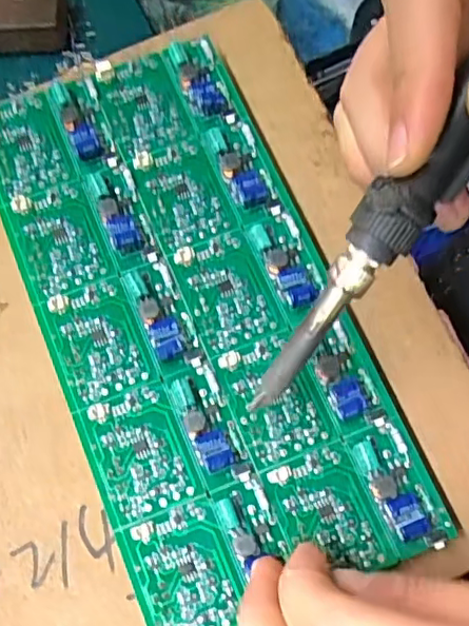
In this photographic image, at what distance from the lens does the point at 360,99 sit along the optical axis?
190 millimetres

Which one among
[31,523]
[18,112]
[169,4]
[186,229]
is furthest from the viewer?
[169,4]

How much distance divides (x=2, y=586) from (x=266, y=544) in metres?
0.096

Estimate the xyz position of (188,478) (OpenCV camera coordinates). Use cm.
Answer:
(-1.6, 5.9, 19.9)

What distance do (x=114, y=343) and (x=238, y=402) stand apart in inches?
2.01

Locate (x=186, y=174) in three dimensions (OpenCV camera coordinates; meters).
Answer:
(-0.020, -0.051, 0.251)

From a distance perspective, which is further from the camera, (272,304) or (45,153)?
(45,153)

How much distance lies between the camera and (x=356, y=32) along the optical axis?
816 millimetres

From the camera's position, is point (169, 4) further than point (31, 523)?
Yes

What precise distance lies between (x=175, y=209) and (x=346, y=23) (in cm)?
65.8

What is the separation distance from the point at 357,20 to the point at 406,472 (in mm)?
748

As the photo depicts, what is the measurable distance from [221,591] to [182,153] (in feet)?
0.557

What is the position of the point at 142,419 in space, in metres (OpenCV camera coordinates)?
(-0.033, 0.040, 0.209)

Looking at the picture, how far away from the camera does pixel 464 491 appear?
20.8cm

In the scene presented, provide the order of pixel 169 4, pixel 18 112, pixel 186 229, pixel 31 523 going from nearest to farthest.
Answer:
pixel 31 523
pixel 186 229
pixel 18 112
pixel 169 4

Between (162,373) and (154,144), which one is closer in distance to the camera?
(162,373)

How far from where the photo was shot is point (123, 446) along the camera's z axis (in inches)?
8.05

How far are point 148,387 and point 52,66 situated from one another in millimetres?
187

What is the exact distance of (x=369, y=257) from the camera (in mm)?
174

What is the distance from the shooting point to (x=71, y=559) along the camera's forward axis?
0.200 meters

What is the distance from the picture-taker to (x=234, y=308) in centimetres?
22.6

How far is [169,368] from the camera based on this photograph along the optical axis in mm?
217

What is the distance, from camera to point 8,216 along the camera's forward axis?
0.244m
